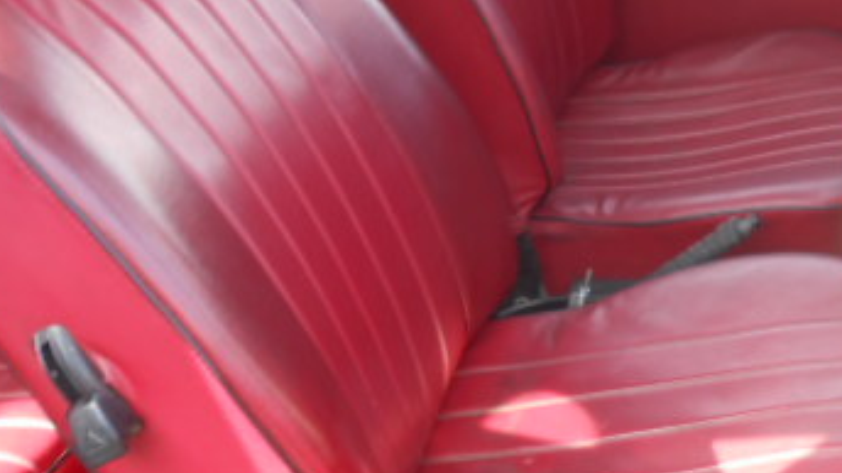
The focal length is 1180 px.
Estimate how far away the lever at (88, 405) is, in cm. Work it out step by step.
Edge pixels: (53, 325), (120, 458)
True size ≈ 8.6 cm
Size in the image = sqrt((120 - 53)^2 + (458 - 325)^2) = 149 px
Distance from the camera = focal length * true size / size in the image = 1180 * 8.6 / 149 = 68.1 cm
